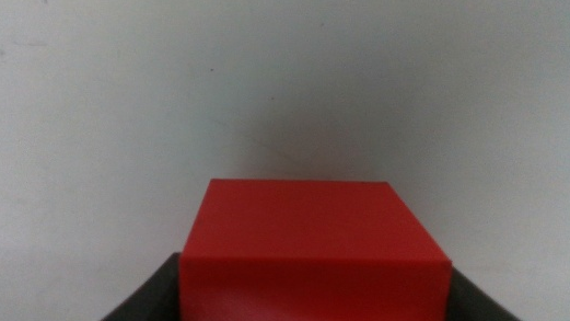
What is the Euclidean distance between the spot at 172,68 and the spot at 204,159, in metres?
0.028
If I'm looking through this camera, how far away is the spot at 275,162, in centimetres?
15.2
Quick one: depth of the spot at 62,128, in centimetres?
14.6
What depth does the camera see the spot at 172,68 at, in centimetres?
14.3
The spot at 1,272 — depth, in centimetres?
15.6
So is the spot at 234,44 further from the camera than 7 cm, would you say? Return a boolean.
true
